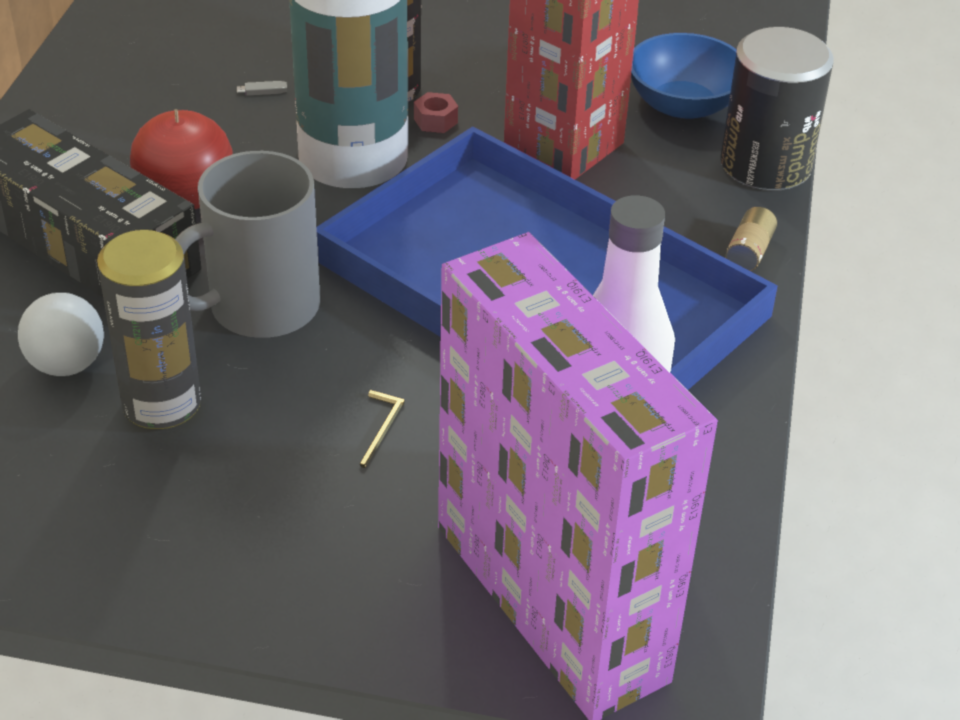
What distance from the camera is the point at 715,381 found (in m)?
1.160

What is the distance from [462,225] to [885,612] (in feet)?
3.811

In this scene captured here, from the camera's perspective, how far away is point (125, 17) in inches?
58.58

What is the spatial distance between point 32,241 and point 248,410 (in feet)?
0.782

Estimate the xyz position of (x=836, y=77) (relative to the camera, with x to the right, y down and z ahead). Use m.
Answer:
(0.674, -0.534, 3.141)

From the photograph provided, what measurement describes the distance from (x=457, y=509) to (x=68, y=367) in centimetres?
29.8

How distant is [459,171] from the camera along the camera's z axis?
132.7 centimetres

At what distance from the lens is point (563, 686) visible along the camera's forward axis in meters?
0.965

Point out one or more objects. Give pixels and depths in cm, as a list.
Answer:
- mug (258, 251): 112.7 cm
- battery (751, 238): 123.7 cm

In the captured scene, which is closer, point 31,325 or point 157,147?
point 31,325

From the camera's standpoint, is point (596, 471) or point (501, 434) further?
point (501, 434)

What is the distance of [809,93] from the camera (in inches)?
49.60

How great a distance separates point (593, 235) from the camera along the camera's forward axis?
1.271 meters

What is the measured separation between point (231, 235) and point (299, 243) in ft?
0.158

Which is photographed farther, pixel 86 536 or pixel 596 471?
pixel 86 536

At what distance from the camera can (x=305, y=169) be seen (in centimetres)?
115.2

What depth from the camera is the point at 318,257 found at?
1240 millimetres

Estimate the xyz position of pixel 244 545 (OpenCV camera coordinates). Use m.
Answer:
(-0.147, 0.116, 1.039)
